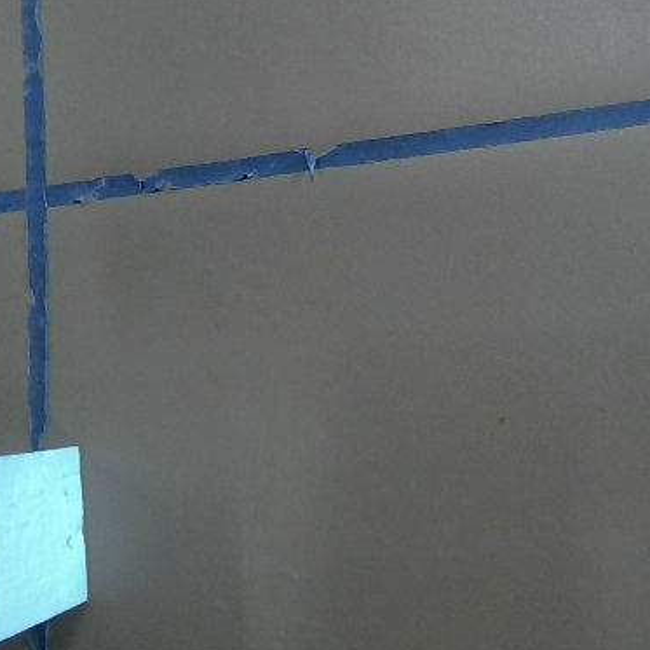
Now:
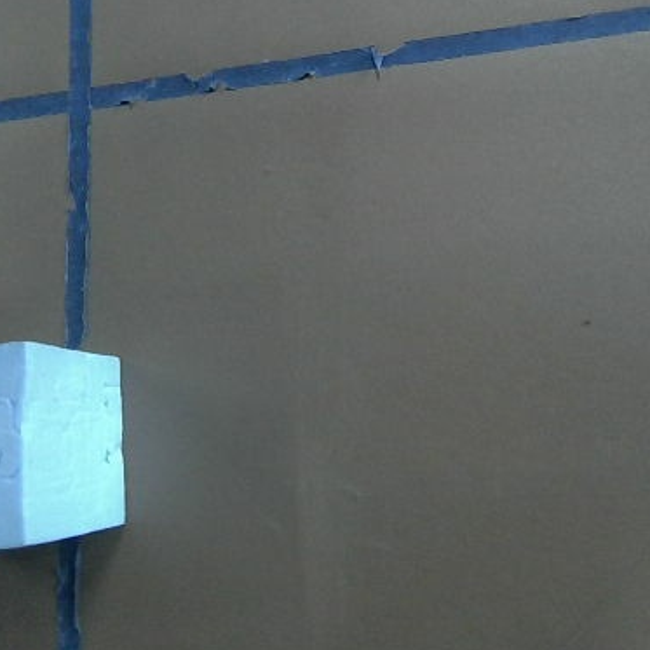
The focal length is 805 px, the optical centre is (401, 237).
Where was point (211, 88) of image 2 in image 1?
[157, 187]
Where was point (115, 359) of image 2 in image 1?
[75, 449]
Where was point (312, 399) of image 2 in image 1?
[253, 487]
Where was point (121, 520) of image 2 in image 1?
[83, 597]
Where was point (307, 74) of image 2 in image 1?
[246, 175]
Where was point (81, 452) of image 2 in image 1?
[40, 546]
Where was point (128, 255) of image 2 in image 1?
[84, 348]
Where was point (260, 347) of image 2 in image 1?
[206, 437]
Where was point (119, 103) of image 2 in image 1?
[72, 202]
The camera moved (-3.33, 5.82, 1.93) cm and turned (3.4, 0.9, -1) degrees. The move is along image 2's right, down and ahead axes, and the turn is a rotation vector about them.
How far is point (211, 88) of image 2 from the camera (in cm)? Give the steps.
Match in image 1: (157, 187)
Lens distortion: small
Without the rotation = (157, 187) rotated by (-3.4, -0.9, 1) degrees = (144, 230)
Disparity in y = 230 - 88 = 142 px
Pixels from centre = 230 - 237 = -7 px
Depth = (focal length * move down - pixels from centre * move ahead) / disparity = (805 * 5.82 - (-7) * 1.93) / 142 = (4685.1 - (-13.51)) / 142 = 4698.61 / 142 = 33.1 cm
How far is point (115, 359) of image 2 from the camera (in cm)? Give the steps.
Match in image 1: (75, 449)
Lens distortion: small
Without the rotation = (75, 449) rotated by (-3.4, -0.9, 1) degrees = (50, 497)
Disparity in y = 497 - 359 = 138 px
Pixels from centre = 497 - 237 = 260 px
Depth = (focal length * move down - pixels from centre * move ahead) / disparity = (805 * 5.82 - 260 * 1.93) / 138 = (4685.1 - 501.8) / 138 = 4183.3 / 138 = 30.3 cm
